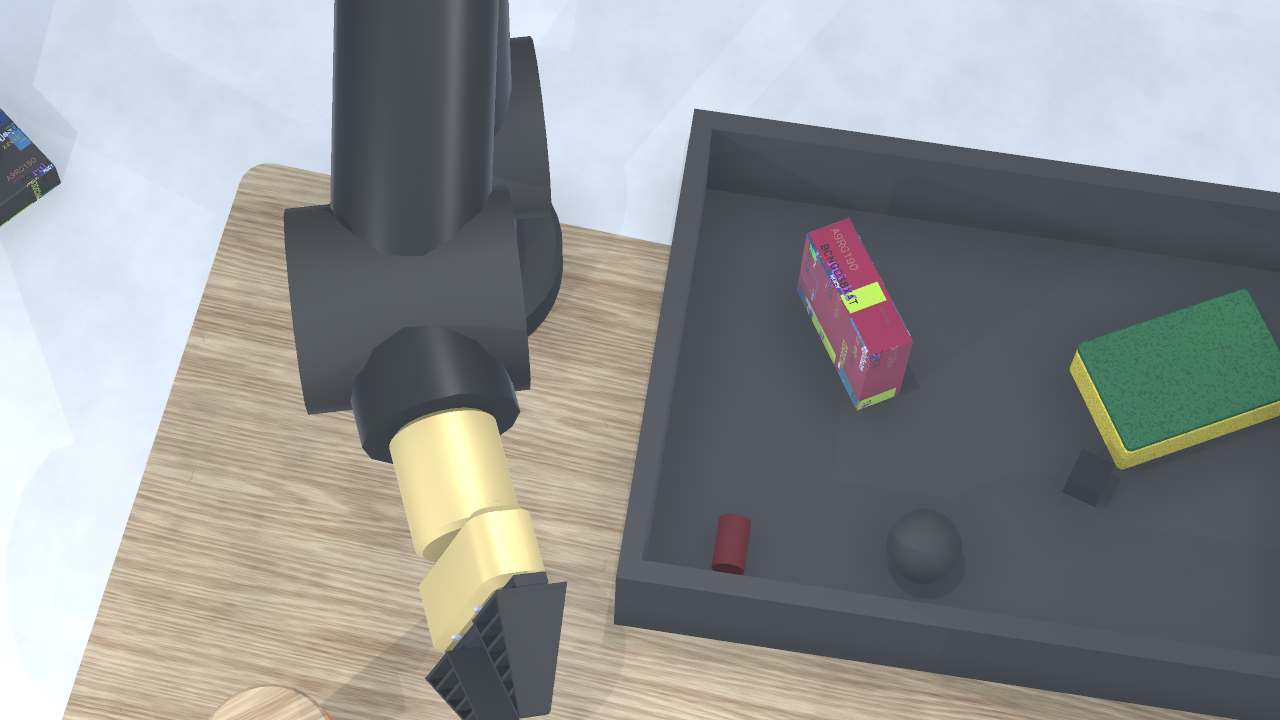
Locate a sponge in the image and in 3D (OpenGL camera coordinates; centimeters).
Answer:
[1180,378], at (31.5, -1.1, -152.1)

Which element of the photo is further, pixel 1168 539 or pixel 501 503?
pixel 1168 539

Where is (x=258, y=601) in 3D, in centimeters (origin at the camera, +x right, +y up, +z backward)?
(-21.7, -13.8, -148.7)

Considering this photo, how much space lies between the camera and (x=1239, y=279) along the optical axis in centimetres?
158.8

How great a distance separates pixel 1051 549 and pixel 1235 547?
0.107 meters

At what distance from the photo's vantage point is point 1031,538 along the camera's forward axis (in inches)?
59.50

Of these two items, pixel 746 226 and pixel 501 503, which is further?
pixel 746 226

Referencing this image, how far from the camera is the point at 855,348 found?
4.915ft

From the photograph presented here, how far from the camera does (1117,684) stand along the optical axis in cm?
144.9

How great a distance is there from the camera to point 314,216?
1.235 metres

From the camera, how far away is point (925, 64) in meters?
1.652

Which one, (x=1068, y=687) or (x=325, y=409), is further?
(x=1068, y=687)

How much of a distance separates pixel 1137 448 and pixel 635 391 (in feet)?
0.966

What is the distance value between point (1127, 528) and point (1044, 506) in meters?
0.049

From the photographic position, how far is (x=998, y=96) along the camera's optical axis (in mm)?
1643

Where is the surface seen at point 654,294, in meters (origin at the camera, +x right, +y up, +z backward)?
(0.009, 0.040, -1.577)

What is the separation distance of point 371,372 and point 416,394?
2.9 centimetres

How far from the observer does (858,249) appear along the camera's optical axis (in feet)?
4.939
